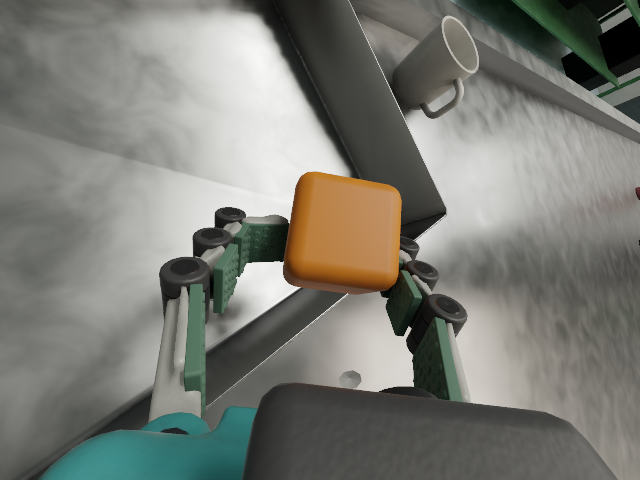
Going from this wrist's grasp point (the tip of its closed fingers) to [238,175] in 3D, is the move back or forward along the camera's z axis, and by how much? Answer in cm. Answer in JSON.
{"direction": "forward", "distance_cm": 13.2}

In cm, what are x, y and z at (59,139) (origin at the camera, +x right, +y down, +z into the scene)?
(-20.8, -8.0, 21.2)

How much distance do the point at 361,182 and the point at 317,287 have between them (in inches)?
2.15

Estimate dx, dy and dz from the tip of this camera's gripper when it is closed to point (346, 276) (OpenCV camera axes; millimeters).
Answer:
(10, 15, -43)

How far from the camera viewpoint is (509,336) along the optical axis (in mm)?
500

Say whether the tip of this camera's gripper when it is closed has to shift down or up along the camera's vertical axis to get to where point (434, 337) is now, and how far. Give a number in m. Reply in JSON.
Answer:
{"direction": "down", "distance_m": 0.032}

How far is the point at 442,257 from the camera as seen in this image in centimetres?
44.0

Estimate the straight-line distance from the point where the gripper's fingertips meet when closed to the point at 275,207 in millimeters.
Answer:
160

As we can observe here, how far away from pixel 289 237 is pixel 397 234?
1.84 inches

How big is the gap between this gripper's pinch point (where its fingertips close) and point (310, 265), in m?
0.046

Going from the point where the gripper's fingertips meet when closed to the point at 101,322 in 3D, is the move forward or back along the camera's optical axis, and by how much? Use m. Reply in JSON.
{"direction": "forward", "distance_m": 0.055}

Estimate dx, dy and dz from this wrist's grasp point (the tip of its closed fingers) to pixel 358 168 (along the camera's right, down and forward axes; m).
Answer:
(0.053, -0.099, 0.218)

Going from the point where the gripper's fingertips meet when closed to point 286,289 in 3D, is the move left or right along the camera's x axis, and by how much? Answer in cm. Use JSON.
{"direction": "left", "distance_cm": 3.7}

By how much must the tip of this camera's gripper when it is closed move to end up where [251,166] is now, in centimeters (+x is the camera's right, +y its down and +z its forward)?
(-7.6, -8.0, 14.2)

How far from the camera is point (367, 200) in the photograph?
0.115 meters

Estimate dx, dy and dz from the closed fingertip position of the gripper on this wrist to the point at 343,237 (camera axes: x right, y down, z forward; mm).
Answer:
(9, 0, -41)

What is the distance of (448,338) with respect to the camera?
84 mm

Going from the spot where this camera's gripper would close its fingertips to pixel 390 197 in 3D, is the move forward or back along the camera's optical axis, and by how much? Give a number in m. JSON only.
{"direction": "back", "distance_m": 0.033}

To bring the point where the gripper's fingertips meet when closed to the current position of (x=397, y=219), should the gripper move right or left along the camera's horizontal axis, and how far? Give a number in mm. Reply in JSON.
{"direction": "right", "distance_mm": 33}

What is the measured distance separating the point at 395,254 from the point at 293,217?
1.81 inches
